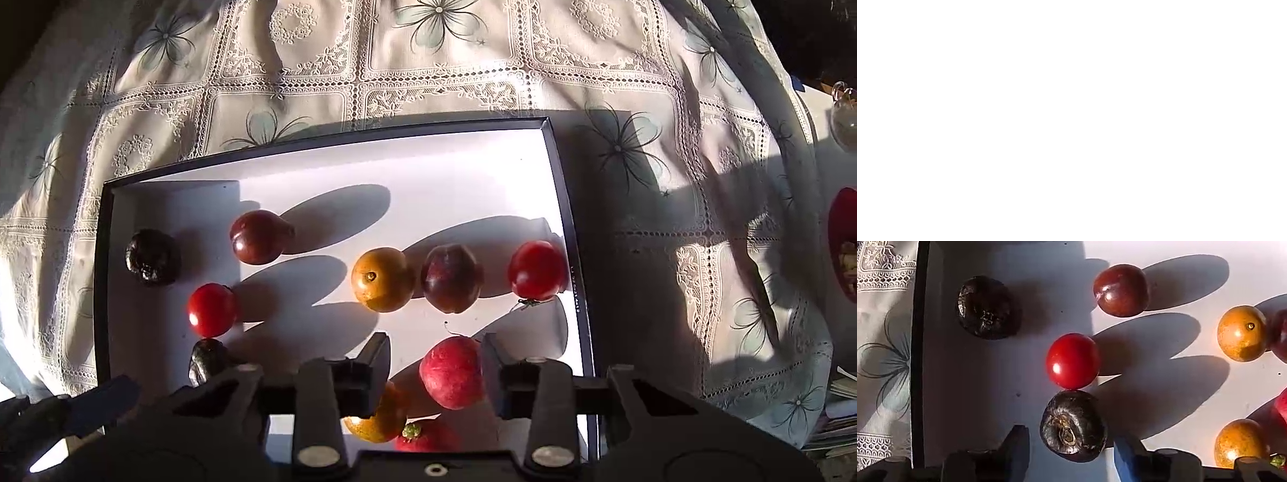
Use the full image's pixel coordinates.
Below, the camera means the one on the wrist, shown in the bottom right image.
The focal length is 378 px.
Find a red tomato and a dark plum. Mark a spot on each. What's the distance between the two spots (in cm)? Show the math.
Red tomato: at (1071, 360), depth ≈ 22.3 cm
Dark plum: at (1120, 289), depth ≈ 23.1 cm
Offset across the image ≈ 5.3 cm
Depth offset = 23.1 − 22.3 = 0.8 cm
Distance = √(offset across the image² + depth offset²) = √(5.3² + 0.8²) = 5.4 cm
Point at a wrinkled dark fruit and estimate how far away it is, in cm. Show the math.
Position in the image: (1073, 425)
Edge pixels: (1057, 394), (1087, 462)
Apparent span = √((1087 − 1057)² + (462 − 394)²) = 74 px
Actual span ≈ 4.4 cm
Distance from the camera = focal length × actual span / apparent span = 378 × 4.4 / 74 = 22.5 cm
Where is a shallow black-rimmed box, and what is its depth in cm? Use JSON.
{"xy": [920, 341], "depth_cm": 22.3}
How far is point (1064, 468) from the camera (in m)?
0.236
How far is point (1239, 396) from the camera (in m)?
0.243
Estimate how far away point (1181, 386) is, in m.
0.245
